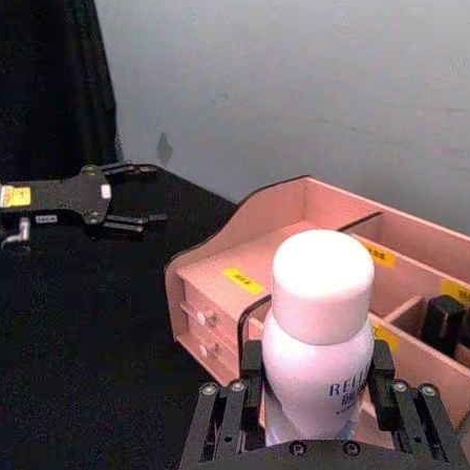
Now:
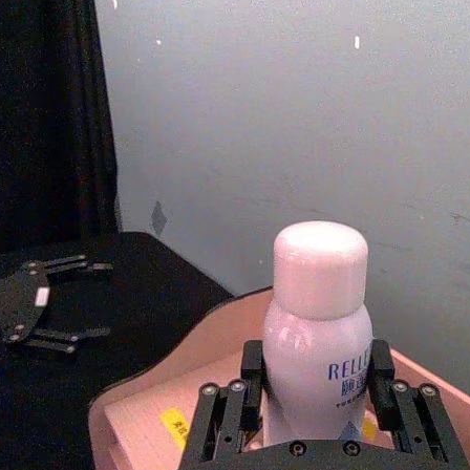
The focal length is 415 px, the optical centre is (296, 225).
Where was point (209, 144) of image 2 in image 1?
[215, 69]
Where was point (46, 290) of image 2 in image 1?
[107, 186]
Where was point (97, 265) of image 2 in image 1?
[143, 169]
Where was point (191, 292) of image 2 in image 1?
[207, 208]
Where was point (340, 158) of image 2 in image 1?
[345, 70]
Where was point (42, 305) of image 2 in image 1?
[108, 197]
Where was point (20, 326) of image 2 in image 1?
[96, 213]
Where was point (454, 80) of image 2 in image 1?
out of view
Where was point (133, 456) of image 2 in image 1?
[211, 295]
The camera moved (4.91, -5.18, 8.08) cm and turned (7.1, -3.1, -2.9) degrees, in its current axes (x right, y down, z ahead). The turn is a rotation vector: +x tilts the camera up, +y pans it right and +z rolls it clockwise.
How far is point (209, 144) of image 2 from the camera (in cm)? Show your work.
In image 1: (215, 69)
Lens distortion: small
Without the rotation = (215, 69) rotated by (-7.1, 3.1, 2.9) degrees = (247, 123)
Shift in x = 247 - 209 = 38 px
Pixels from centre = 247 - 296 = -49 px
Depth = (focal length * move right - pixels from centre * move ahead) / shift = (415 * 4.91 - (-49) * 8.08) / 38 = (2037.65 - (-395.92)) / 38 = 2433.57 / 38 = 64.0 cm
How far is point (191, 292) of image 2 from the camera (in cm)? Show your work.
In image 1: (207, 208)
Lens distortion: small
Without the rotation = (207, 208) rotated by (-7.1, 3.1, 2.9) degrees = (230, 256)
Shift in x = 230 - 191 = 39 px
Pixels from centre = 230 - 296 = -66 px
Depth = (focal length * move right - pixels from centre * move ahead) / shift = (415 * 4.91 - (-66) * 8.08) / 39 = (2037.65 - (-533.28)) / 39 = 2570.93 / 39 = 65.9 cm
